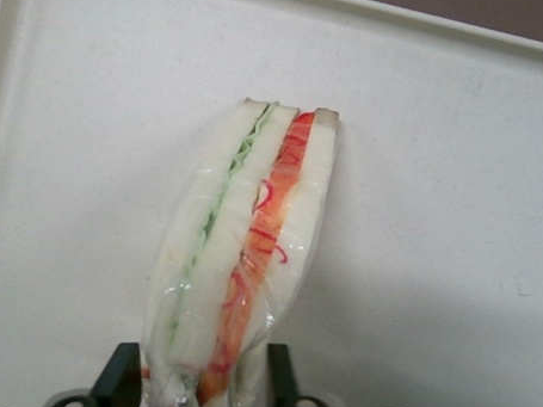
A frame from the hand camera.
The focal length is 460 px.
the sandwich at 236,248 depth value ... 15.0cm
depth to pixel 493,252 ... 22.3cm
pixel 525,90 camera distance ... 22.0cm
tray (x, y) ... 450,223
